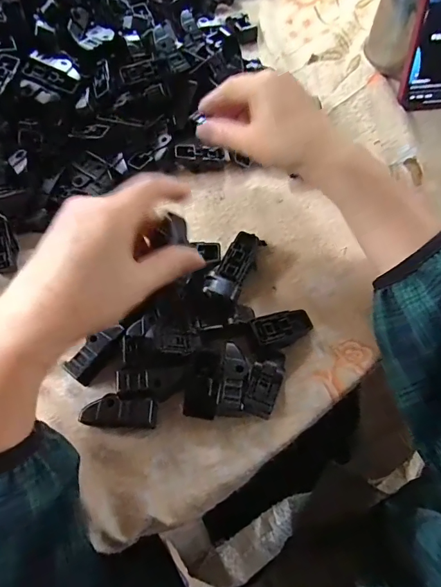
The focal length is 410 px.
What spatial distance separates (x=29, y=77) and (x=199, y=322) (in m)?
0.274

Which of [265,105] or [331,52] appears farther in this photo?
[331,52]

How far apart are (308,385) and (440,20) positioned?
0.366 metres

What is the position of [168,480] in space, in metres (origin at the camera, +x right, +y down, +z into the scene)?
(-0.034, 0.122, 0.269)

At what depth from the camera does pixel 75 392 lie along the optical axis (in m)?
0.296

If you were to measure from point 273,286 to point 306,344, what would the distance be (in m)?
0.056

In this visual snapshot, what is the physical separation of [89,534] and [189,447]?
0.078m

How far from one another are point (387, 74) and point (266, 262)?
0.964ft

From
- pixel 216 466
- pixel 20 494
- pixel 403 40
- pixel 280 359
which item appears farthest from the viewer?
pixel 403 40

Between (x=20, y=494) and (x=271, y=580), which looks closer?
(x=20, y=494)

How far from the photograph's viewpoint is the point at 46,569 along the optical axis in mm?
227

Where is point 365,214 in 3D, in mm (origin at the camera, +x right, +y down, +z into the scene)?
(109, -60, 310)

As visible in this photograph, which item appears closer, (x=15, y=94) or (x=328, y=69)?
(x=15, y=94)

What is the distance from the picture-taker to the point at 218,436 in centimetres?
28.2

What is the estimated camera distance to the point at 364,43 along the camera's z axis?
484 millimetres

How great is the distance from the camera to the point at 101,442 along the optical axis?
28.1cm

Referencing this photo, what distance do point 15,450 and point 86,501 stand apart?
7.6 centimetres

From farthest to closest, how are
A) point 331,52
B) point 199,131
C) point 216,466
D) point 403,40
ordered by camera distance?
point 331,52 → point 403,40 → point 199,131 → point 216,466

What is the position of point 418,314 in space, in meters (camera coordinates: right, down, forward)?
(0.133, 0.014, 0.277)

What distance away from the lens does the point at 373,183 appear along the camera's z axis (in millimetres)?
308

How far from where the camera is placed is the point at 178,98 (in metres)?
0.398

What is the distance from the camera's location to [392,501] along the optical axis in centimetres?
44.9

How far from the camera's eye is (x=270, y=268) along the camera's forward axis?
34.6 centimetres
